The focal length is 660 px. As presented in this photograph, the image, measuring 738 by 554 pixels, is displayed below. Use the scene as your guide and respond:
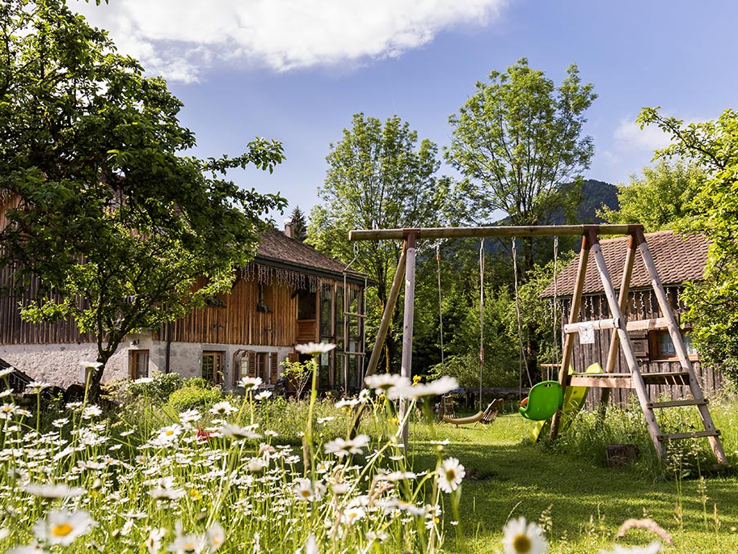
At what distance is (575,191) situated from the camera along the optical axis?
1068 inches

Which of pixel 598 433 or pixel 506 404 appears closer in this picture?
pixel 598 433

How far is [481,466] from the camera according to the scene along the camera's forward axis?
8203 mm

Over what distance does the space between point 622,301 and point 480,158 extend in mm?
19817

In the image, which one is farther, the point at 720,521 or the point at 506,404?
the point at 506,404

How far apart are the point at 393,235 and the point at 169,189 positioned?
362 cm

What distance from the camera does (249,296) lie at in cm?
2101

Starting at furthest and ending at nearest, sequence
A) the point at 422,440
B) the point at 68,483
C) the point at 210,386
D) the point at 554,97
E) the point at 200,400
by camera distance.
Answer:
the point at 554,97, the point at 210,386, the point at 200,400, the point at 422,440, the point at 68,483

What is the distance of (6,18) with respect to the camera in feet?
33.9

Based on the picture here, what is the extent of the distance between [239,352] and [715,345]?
13052 mm

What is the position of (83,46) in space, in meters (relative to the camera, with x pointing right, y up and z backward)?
(-4.29, 3.47, -9.93)

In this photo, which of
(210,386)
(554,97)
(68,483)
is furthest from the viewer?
(554,97)

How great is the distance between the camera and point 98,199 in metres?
9.58

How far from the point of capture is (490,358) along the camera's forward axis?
24.9 meters

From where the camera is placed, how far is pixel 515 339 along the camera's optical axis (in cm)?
2545

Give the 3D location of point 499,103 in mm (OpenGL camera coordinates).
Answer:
(5351, 7116, -27249)

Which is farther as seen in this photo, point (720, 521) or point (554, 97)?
point (554, 97)

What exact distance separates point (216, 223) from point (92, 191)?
5.92ft

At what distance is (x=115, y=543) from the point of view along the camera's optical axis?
2.45 m

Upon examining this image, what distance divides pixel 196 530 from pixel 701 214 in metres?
9.35

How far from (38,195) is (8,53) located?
393cm

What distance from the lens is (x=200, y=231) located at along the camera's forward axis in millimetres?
9658

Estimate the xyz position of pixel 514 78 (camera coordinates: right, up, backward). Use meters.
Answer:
(5.98, 8.14, -27.22)
